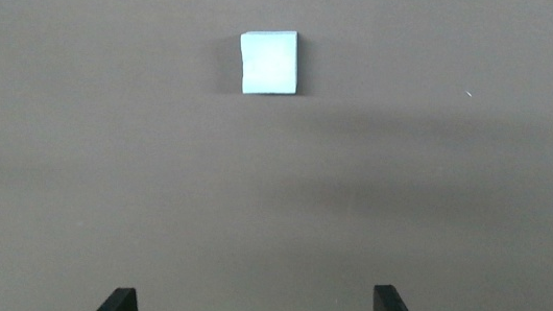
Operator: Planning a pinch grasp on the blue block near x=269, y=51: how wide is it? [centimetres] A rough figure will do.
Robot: Roughly 6 centimetres.
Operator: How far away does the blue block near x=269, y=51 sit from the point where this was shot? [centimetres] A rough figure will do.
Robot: About 43 centimetres from the camera.
